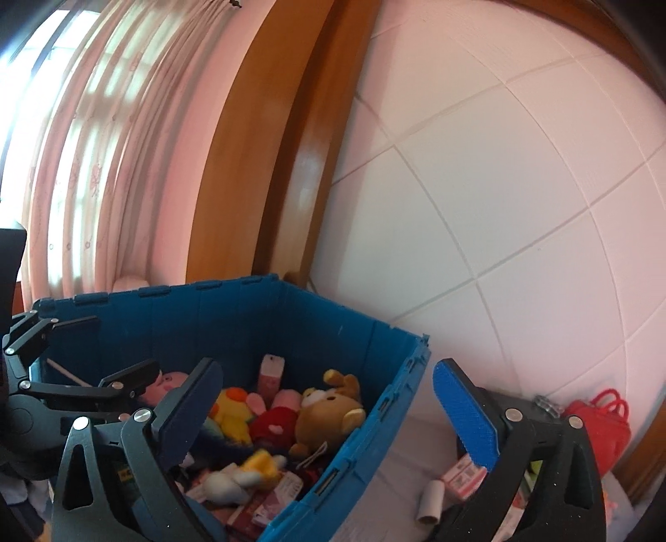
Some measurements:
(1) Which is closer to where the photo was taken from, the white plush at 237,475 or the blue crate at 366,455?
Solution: The blue crate.
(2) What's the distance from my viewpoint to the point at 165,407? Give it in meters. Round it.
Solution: 0.07 m.
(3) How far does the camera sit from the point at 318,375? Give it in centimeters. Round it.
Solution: 58 cm.
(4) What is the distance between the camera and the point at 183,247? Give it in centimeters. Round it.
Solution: 102 cm.
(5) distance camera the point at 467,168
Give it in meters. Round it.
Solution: 0.53 m.
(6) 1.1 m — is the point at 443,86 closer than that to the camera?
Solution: Yes.
